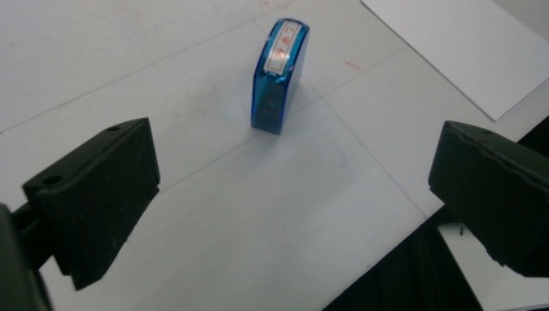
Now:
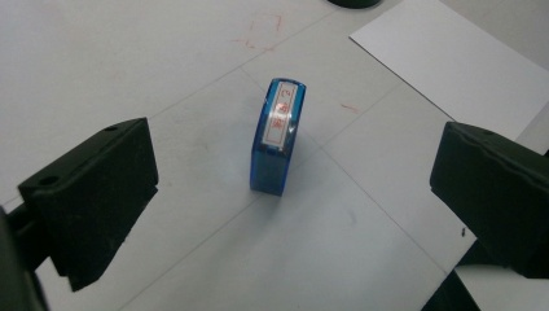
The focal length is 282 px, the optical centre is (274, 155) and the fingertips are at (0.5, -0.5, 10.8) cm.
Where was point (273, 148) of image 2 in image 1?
[273, 74]
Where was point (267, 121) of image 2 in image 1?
[269, 52]
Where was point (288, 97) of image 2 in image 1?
[291, 33]
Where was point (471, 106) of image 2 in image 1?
[474, 75]
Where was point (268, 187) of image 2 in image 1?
[267, 123]
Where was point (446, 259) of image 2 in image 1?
[427, 206]
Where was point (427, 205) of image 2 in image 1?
[416, 157]
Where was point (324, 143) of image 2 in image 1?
[325, 93]
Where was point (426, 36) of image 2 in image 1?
[438, 6]
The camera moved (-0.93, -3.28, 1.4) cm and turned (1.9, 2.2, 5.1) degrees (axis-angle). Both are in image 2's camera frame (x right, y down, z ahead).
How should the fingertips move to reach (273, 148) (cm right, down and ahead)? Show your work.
Same point in image 1: (273, 74)
Lens distortion: small
With the camera's turn undone = (273, 74) rotated by (-1.9, -2.2, -5.1) degrees = (256, 85)
Parallax in y = 85 - 148 = -63 px
Pixels from centre = 85 - 155 = -70 px
Depth = (focal length · move down - pixels from centre · move ahead) / parallax = (282 · (-3.28) - (-70) · 1.4) / (-63) = (-924.96 - (-98)) / (-63) = -826.96 / (-63) = 13.1 cm
Right of the camera = (x - centre x) · depth / focal length = (273 - 274) · 13.1 / 282 = 0.0 cm
Down from the camera = (y - centre y) · depth / focal length = (148 - 155) · 13.1 / 282 = -0.3 cm
From the fingertips = (right, down, depth) - fingertips = (0.0, -0.3, 13.1) - (0.5, -0.5, 10.8) = (-0.5, 0.2, 2.3) cm
Is that point where the fingertips would close? no
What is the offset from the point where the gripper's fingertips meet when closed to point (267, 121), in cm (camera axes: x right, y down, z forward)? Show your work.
Same point in image 1: (269, 52)
Lens distortion: small
With the camera's turn undone = (269, 52) rotated by (-1.9, -2.2, -5.1) degrees = (250, 64)
Parallax in y = 64 - 121 = -57 px
Pixels from centre = 64 - 155 = -91 px
Depth = (focal length · move down - pixels from centre · move ahead) / parallax = (282 · (-3.28) - (-91) · 1.4) / (-57) = (-924.96 - (-127.4)) / (-57) = -797.56 / (-57) = 14.0 cm
Right of the camera = (x - centre x) · depth / focal length = (267 - 274) · 14.0 / 282 = -0.3 cm
Down from the camera = (y - centre y) · depth / focal length = (121 - 155) · 14.0 / 282 = -1.7 cm
From the fingertips = (right, down, depth) - fingertips = (-0.3, -1.7, 14.0) - (0.5, -0.5, 10.8) = (-0.8, -1.2, 3.2) cm
Is that point where the fingertips would close? no
